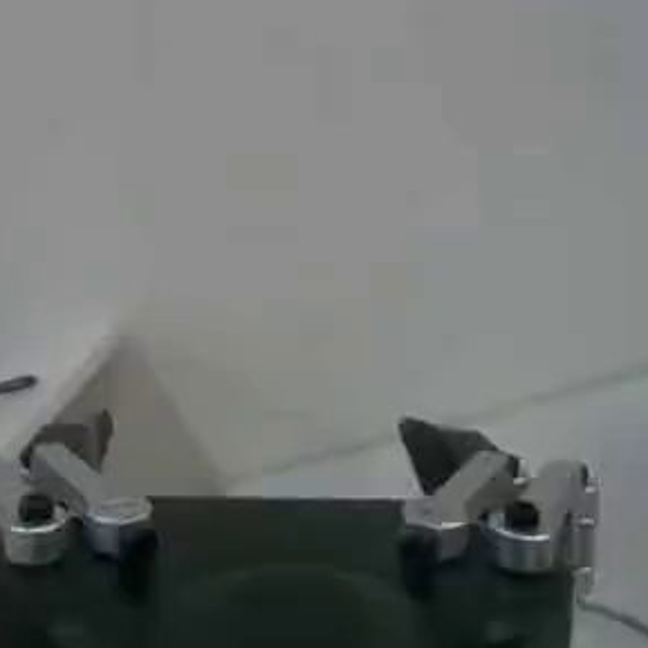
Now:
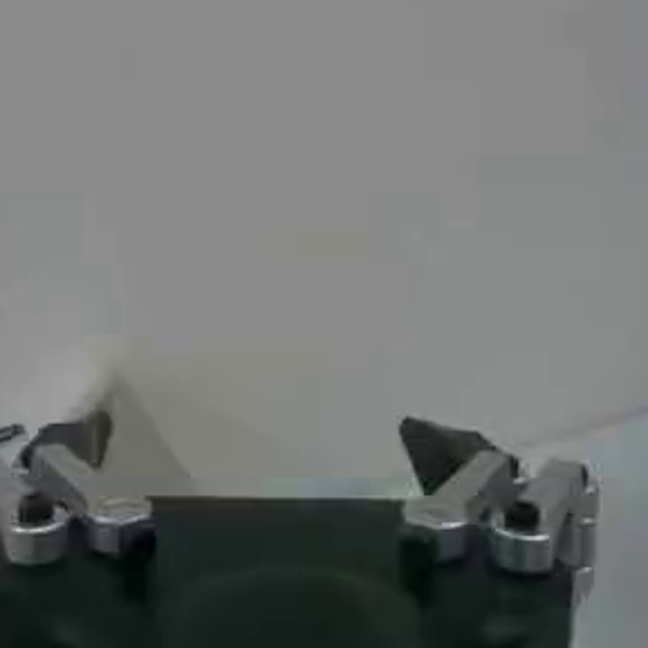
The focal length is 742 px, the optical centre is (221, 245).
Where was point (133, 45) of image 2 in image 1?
[146, 11]
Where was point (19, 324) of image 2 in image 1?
[32, 280]
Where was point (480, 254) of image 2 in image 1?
[479, 221]
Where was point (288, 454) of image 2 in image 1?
[288, 409]
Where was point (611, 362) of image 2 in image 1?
[601, 327]
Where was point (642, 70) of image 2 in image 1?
[642, 44]
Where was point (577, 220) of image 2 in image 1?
[573, 190]
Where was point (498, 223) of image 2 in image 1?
[497, 191]
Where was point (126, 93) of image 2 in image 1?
[139, 57]
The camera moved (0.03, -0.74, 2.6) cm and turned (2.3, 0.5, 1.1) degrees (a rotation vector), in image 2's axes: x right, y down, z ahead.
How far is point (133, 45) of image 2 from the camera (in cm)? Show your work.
In image 1: (146, 11)
Lens distortion: small
Without the rotation = (146, 11) rotated by (-2.3, -0.5, -1.1) degrees = (136, 45)
Shift in x = 136 - 133 = 3 px, too small to triangulate
Depth by eye: about 71.1 cm
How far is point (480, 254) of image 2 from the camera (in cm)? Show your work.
In image 1: (479, 221)
Lens distortion: small
Without the rotation = (479, 221) rotated by (-2.3, -0.5, -1.1) degrees = (471, 246)
Shift in x = 471 - 480 = -9 px, too small to triangulate
Depth by eye: about 68.3 cm
